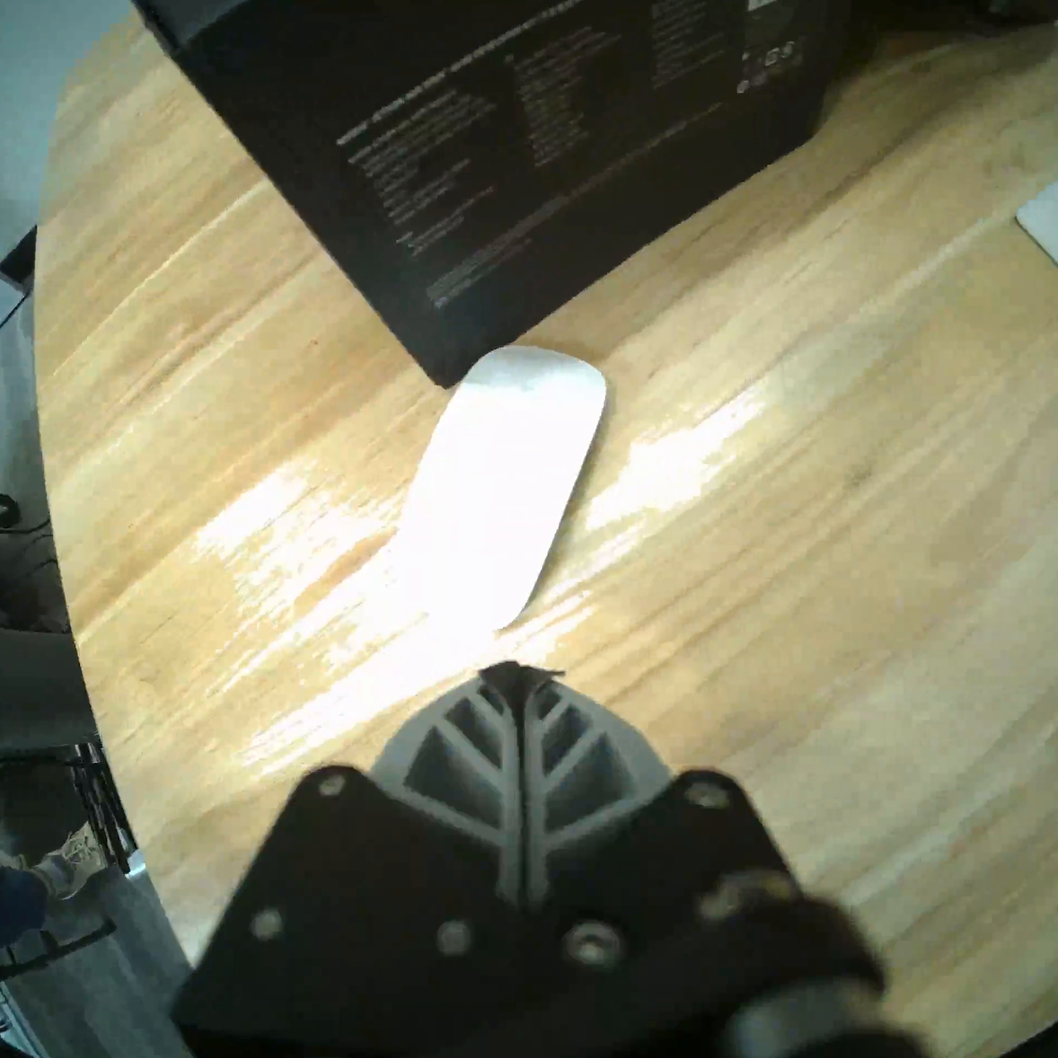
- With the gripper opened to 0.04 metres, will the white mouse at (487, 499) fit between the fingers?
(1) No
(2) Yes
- 1
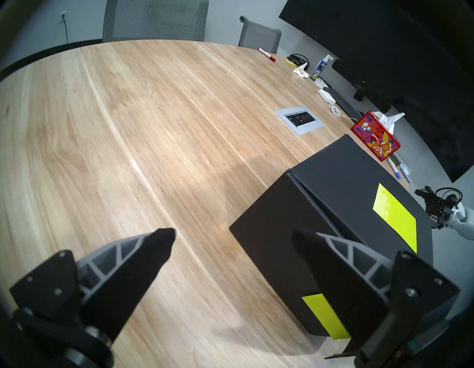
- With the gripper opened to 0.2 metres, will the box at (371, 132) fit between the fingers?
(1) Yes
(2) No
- 1
